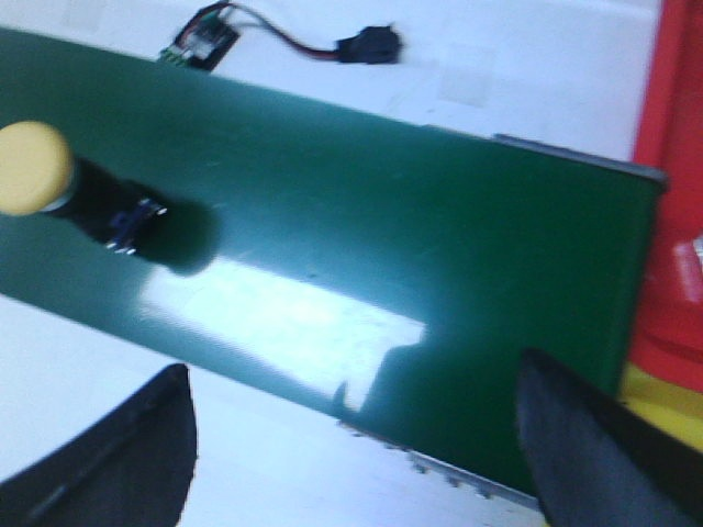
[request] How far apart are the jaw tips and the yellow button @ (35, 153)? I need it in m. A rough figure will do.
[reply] around 0.16 m
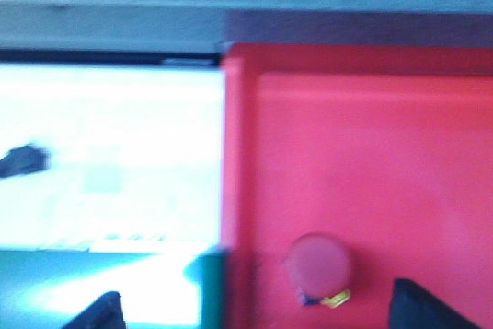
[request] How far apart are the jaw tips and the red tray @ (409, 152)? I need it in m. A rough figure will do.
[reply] around 0.27 m
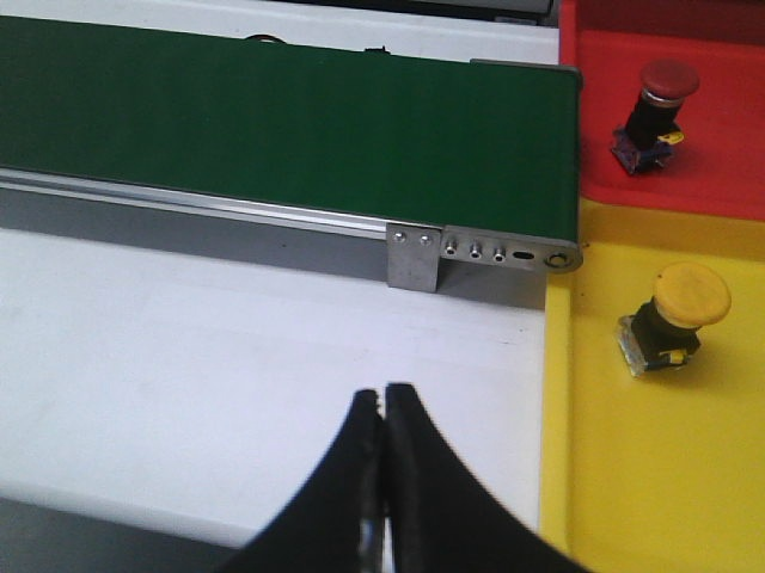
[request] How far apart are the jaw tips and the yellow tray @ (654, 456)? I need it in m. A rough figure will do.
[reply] around 0.28 m
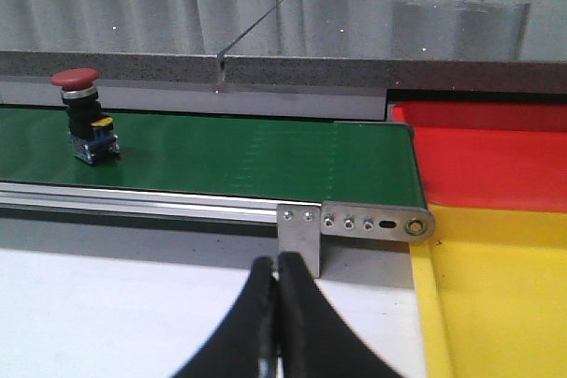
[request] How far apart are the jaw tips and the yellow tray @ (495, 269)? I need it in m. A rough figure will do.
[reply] around 0.31 m
